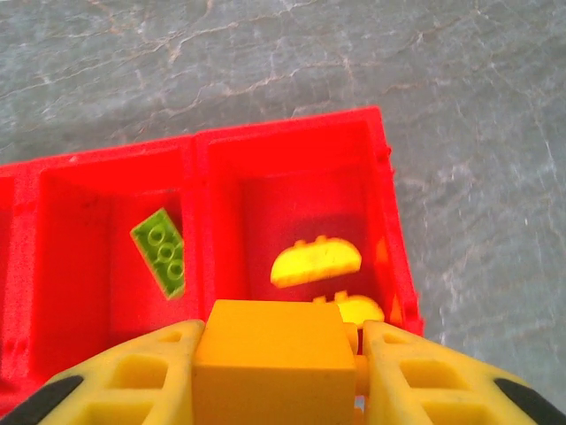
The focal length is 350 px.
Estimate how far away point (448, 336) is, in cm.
25.3
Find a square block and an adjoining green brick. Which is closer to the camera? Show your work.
Square block: pixel (274, 362), depth ≈ 7.4 cm
Adjoining green brick: pixel (156, 236), depth ≈ 27.6 cm
Compare the depths: 7.4 < 27.6
Closer to the camera: square block
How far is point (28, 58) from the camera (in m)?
0.359
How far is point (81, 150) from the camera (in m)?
0.328
